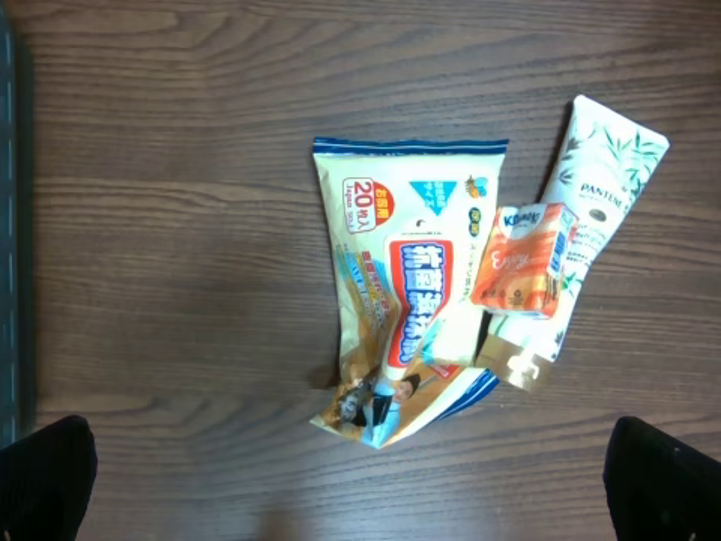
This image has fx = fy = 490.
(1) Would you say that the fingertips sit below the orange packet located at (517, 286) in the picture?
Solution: yes
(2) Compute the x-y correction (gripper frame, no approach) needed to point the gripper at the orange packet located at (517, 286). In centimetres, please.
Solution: 11.9 centimeters right and 8.1 centimeters down
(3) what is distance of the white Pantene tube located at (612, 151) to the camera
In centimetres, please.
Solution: ~34.2 centimeters
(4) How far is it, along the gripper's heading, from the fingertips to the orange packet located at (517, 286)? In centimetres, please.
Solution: ~22.0 centimeters
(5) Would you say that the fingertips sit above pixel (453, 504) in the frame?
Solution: yes
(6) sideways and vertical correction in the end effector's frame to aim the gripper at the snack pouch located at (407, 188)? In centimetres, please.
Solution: 4.5 centimeters right and 2.2 centimeters down
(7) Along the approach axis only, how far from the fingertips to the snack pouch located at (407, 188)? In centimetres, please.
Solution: ~24.9 centimeters
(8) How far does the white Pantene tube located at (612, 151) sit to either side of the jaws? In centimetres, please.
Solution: 19.2 centimeters right
